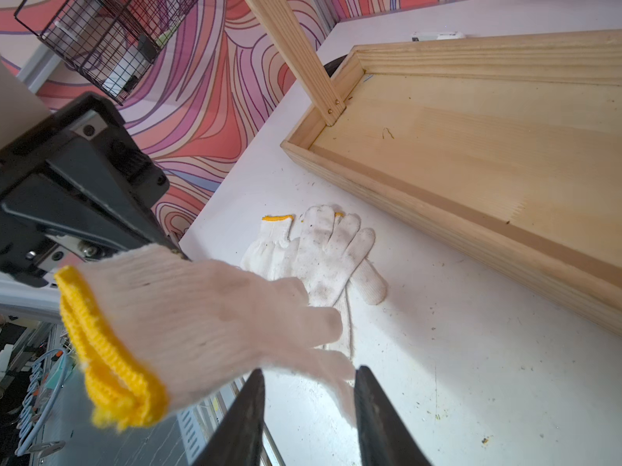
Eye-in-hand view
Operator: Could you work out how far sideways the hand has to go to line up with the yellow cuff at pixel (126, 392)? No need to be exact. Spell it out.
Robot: left six centimetres
